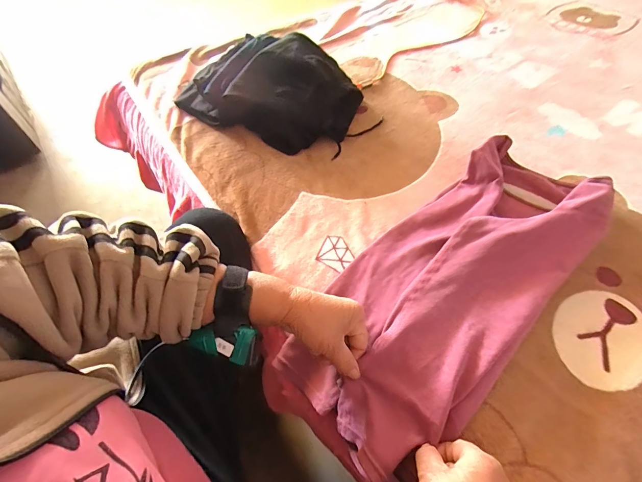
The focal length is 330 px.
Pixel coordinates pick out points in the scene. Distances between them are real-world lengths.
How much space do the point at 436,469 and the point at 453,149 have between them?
546mm

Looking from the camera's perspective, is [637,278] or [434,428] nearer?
[434,428]

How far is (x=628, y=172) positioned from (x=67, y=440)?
84.6 centimetres

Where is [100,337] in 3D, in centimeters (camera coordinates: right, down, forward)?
(-19.8, 8.7, 30.0)

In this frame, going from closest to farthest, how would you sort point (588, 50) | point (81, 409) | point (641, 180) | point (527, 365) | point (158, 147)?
1. point (81, 409)
2. point (527, 365)
3. point (641, 180)
4. point (158, 147)
5. point (588, 50)

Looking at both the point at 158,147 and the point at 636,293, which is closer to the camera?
the point at 636,293

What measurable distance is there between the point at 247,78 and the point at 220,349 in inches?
20.48

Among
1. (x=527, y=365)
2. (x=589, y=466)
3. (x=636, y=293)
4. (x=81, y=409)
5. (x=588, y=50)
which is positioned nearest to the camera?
(x=81, y=409)

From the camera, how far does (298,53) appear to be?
70.6cm

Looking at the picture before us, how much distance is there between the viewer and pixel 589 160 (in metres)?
0.629

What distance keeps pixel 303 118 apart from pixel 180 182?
0.907 ft

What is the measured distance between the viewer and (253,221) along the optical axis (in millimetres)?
545

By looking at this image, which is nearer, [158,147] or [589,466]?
[589,466]

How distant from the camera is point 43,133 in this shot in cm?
142.6

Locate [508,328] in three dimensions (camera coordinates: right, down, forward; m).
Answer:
(0.212, 0.099, 0.377)

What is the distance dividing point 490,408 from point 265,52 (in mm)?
728

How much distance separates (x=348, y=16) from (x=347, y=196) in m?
0.815

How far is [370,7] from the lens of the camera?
1.106m

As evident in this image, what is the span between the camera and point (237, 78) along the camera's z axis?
0.636 m

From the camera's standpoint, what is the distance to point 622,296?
0.434 m

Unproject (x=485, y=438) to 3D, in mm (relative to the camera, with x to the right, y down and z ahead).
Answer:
(165, 199, 336)

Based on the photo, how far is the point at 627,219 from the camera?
51.7 centimetres

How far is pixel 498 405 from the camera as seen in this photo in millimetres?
353
